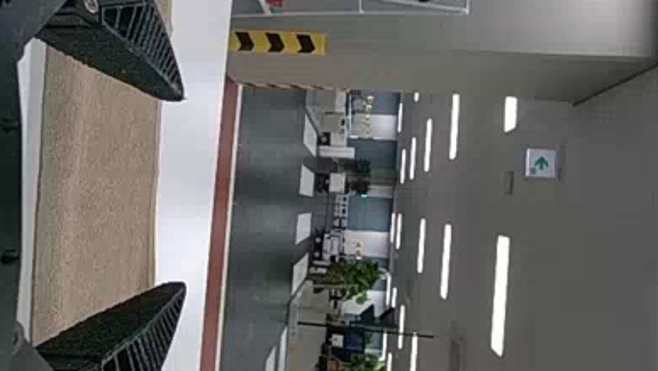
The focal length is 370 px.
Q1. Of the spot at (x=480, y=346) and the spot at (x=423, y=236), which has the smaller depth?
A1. The spot at (x=480, y=346).

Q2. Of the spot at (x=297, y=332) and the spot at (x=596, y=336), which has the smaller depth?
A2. The spot at (x=596, y=336).

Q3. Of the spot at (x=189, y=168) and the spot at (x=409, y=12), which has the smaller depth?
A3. The spot at (x=189, y=168).

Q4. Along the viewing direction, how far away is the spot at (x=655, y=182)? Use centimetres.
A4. 203 centimetres.

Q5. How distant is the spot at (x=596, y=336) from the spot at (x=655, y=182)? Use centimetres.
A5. 110 centimetres.

